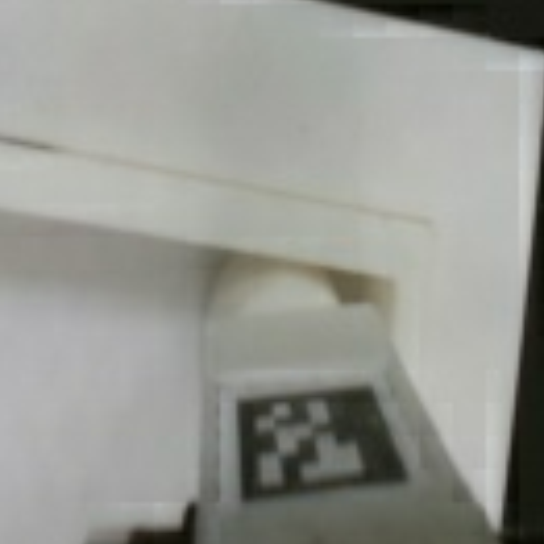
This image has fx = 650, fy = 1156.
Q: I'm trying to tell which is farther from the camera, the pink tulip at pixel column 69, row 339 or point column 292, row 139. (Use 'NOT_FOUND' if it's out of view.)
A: NOT_FOUND
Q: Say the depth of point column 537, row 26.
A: Maybe 15.2 cm.
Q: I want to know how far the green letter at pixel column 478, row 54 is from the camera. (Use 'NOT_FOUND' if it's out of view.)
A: NOT_FOUND
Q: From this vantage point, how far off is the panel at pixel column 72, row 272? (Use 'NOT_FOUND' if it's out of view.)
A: 14.7 cm, roughly.
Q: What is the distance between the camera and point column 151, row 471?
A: About 15.5 cm.
